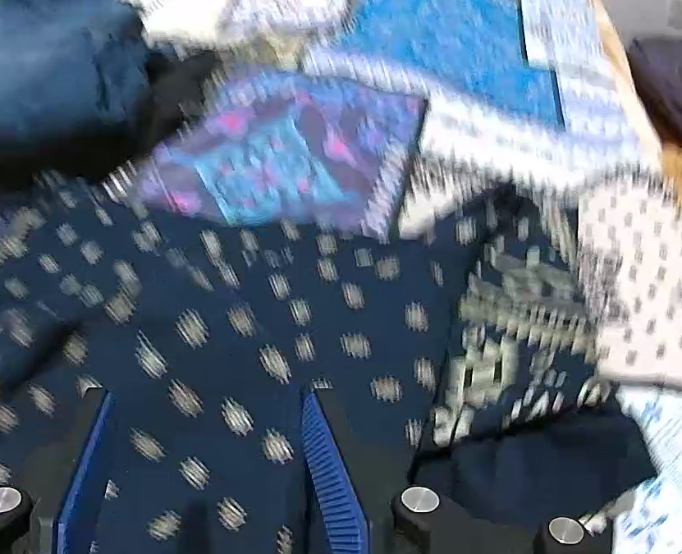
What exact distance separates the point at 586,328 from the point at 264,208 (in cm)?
22.7

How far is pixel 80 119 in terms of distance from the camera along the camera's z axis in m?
0.314

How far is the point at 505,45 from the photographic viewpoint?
52.3 cm

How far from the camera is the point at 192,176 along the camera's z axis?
36.1 centimetres

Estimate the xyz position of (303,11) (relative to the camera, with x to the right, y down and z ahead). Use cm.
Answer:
(-2.9, -32.0, 55.4)

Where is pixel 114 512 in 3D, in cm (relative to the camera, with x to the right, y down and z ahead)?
(-7.6, 8.5, 15.2)

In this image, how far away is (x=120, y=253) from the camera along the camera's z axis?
271mm

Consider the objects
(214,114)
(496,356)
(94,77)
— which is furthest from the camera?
(214,114)

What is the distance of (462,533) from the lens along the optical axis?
72mm

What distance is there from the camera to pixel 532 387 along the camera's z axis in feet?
0.620

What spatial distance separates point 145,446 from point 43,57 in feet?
1.141

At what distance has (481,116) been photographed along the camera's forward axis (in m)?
0.415

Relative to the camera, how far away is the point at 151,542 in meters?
0.145

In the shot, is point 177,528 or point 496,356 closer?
point 177,528

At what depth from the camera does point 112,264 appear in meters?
0.264

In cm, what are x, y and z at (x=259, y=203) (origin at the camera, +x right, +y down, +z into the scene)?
(-5.6, -5.2, 34.8)

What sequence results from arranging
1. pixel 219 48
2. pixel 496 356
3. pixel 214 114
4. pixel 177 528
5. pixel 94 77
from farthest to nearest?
pixel 219 48 > pixel 214 114 > pixel 94 77 > pixel 496 356 > pixel 177 528

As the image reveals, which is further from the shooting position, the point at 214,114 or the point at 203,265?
the point at 214,114

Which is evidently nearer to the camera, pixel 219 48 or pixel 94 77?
pixel 94 77

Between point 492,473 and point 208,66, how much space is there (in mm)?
449

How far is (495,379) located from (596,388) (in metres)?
0.045

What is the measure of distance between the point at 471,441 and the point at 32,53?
445 millimetres

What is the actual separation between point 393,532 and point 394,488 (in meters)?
0.010
